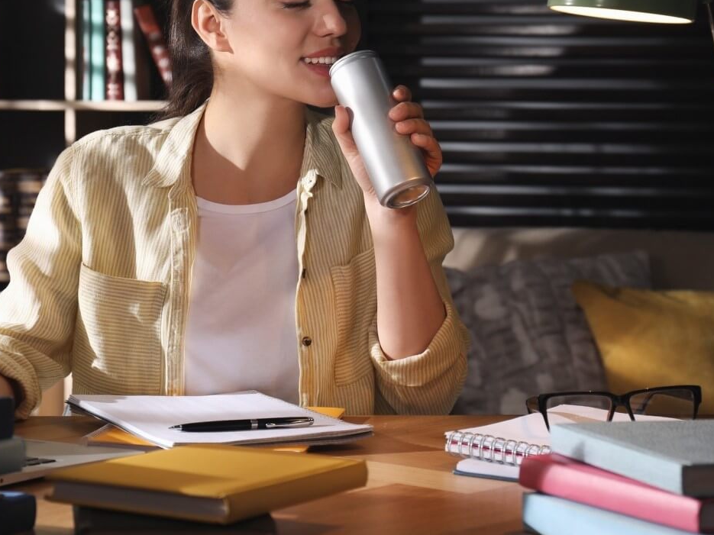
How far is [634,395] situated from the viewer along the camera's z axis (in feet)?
3.79

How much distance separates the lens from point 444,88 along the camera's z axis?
3.27 m

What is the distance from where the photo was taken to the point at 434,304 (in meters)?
1.59

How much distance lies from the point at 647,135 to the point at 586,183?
0.21 meters

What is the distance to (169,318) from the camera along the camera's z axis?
166 centimetres

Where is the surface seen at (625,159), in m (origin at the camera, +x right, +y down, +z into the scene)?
(0.75, -0.30, 3.26)

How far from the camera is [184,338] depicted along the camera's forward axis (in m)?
1.66

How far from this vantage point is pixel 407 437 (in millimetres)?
1262

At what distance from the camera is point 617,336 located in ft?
8.89

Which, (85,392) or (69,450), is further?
(85,392)

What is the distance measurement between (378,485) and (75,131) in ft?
7.55

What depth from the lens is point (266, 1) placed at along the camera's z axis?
1.67 m

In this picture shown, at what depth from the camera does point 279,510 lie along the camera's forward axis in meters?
0.78

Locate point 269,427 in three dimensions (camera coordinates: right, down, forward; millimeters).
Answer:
(-90, 165, 1195)

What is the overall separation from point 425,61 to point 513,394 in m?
1.08

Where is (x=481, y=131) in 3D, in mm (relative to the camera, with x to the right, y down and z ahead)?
(351, -384, 3280)

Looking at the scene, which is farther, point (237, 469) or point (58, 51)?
point (58, 51)

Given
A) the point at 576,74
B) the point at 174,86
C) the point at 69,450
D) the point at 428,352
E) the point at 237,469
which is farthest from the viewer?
the point at 576,74

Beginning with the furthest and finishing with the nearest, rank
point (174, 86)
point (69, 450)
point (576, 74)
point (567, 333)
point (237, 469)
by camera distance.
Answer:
point (576, 74), point (567, 333), point (174, 86), point (69, 450), point (237, 469)

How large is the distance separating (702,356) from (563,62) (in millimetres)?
989

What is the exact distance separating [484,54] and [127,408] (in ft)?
7.26

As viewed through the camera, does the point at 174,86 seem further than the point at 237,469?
Yes

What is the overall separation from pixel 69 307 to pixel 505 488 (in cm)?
86
